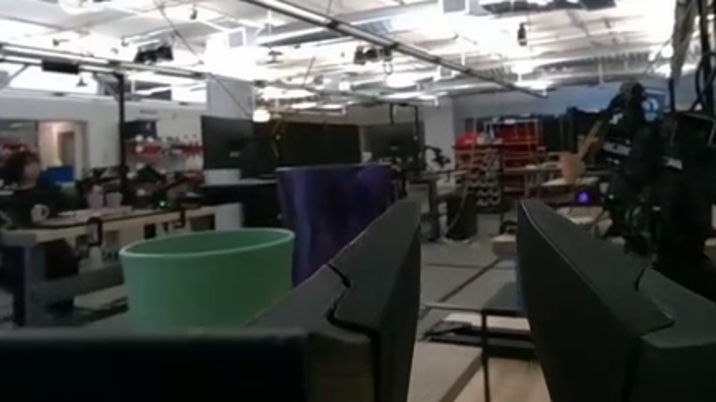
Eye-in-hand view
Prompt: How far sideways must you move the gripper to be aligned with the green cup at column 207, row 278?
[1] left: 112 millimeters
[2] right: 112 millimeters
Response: 1

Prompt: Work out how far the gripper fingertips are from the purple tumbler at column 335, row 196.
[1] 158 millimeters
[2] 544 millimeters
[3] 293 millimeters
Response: 3

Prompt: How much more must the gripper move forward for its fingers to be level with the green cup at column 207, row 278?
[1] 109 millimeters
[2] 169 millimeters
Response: 1

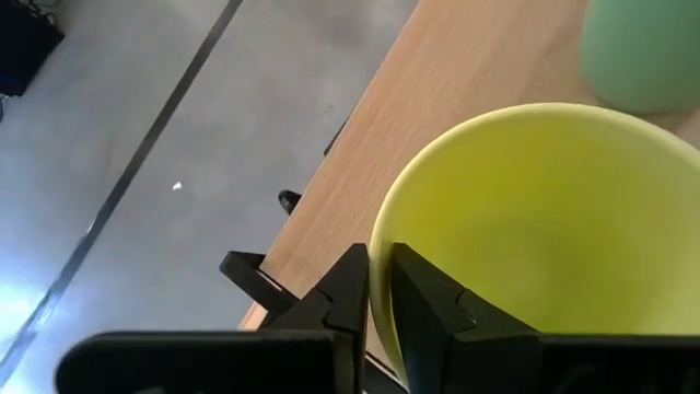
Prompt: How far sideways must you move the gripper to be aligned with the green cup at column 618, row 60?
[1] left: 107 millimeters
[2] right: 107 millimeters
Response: 2

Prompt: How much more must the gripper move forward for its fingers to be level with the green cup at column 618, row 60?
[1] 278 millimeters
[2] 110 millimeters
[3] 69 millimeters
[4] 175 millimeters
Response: 3

